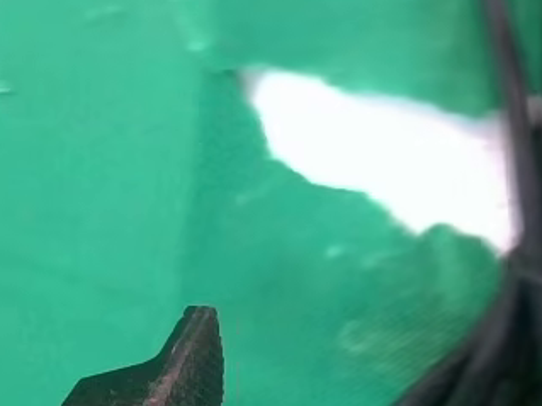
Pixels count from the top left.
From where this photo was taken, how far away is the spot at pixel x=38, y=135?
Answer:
8.8 inches
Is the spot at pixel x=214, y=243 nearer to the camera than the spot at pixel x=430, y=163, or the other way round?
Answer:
the spot at pixel x=430, y=163
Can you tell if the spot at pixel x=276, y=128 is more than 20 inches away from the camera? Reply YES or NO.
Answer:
NO
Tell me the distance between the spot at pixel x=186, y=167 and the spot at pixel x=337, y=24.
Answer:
2.1 inches
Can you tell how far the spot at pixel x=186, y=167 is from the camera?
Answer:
8.1 inches
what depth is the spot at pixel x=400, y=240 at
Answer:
7.0 inches
